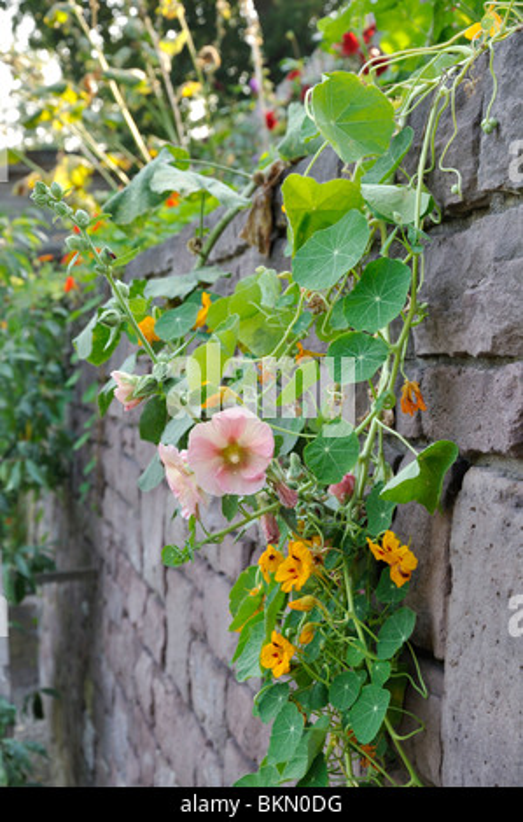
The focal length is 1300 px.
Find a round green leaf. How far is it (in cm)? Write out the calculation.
Location: (352, 116)
Edges: (326, 79), (382, 153)
Size in the image = sqrt((382 - 326)^2 + (153 - 79)^2) = 93 px
True size: about 9.6 cm
Depth = focal length * true size / size in the image = 1300 * 9.6 / 93 = 134.2 cm
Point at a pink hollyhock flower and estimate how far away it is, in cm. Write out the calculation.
Location: (231, 452)
Edges: (207, 490), (254, 415)
Size in the image = sqrt((254 - 207)^2 + (490 - 415)^2) = 89 px
True size: about 9.0 cm
Depth = focal length * true size / size in the image = 1300 * 9.0 / 89 = 131.5 cm
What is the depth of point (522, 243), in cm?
124.9
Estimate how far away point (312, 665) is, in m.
1.476
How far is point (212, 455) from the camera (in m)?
1.311
